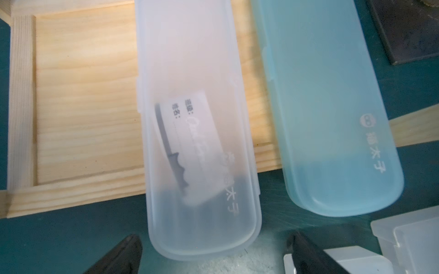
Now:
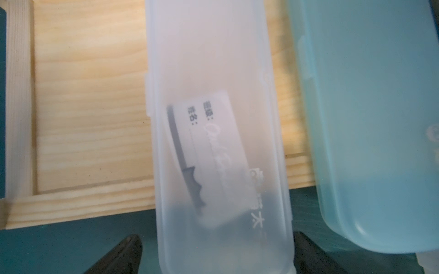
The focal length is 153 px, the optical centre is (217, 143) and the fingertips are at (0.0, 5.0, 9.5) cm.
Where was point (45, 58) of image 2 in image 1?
[46, 65]
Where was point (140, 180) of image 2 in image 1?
[132, 169]
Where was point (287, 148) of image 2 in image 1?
[258, 138]
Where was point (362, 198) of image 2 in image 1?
[315, 174]
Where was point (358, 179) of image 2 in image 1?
[311, 158]
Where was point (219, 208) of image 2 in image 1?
[200, 187]
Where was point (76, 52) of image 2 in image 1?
[75, 60]
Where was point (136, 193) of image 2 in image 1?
[128, 180]
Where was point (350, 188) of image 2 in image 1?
[305, 166]
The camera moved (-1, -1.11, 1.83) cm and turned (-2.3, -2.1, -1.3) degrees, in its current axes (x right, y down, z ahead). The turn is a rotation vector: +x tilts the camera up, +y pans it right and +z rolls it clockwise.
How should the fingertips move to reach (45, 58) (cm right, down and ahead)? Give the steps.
Same point in image 1: (46, 65)
Lens distortion: small, but non-square pixels can throw off triangulation
Depth by eye: about 11.9 cm
Right of the camera: about -13.4 cm
Down from the camera: about -6.3 cm
Offset = (right, down, depth) - fingertips = (-13.4, -6.3, 11.9) - (0.0, 5.0, 9.5) = (-13.4, -11.3, 2.4) cm
Would closing now pinch that exact spot? no
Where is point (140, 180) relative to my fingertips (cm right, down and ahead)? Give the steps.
Same point in image 1: (132, 169)
Lens distortion: small
Without the rotation = (132, 169) rotated by (2.3, 2.1, 1.3) degrees = (139, 160)
Disparity in y = 160 - 180 = -20 px
Pixels from centre = 160 - 143 = 17 px
Depth = (focal length * move down - pixels from centre * move ahead) / disparity = (153 * (-1.11) - 17 * 1.83) / (-20) = (-169.83 - 31.11) / (-20) = -200.94 / (-20) = 10.0 cm
Right of the camera = (x - centre x) * depth / focal length = (140 - 217) * 10.0 / 153 = -5.0 cm
Down from the camera = (y - centre y) * depth / focal length = (180 - 143) * 10.0 / 153 = 2.4 cm
Offset = (right, down, depth) - fingertips = (-5.0, 2.4, 10.0) - (0.0, 5.0, 9.5) = (-5.0, -2.6, 0.5) cm
Would closing now pinch that exact spot? no
